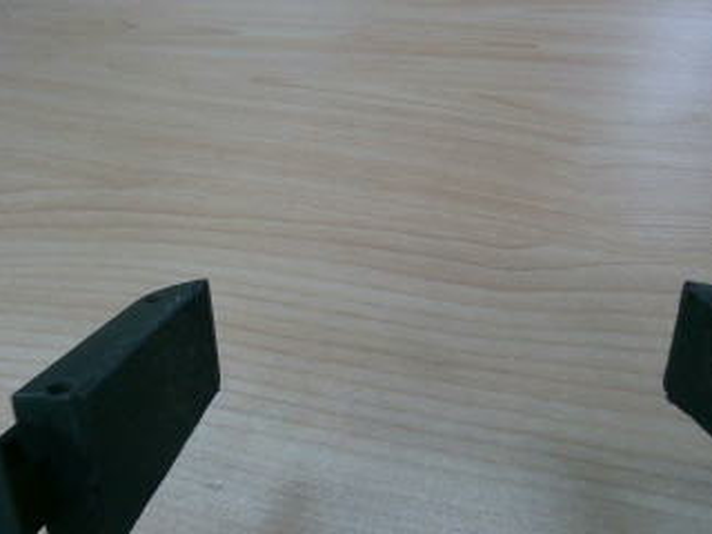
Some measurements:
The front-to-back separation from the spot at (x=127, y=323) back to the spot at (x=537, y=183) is 4.0 inches.
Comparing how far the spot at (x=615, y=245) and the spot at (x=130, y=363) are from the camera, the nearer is the spot at (x=130, y=363).
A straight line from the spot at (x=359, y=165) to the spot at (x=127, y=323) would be 5.3 inches long.
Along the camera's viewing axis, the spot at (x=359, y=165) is 7.8 inches out.
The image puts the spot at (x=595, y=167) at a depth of 7.2 inches.
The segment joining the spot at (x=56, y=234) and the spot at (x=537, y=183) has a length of 7.1 inches.
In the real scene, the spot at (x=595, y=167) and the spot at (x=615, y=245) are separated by 1.7 inches, point to point.
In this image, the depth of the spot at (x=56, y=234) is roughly 7.4 inches.
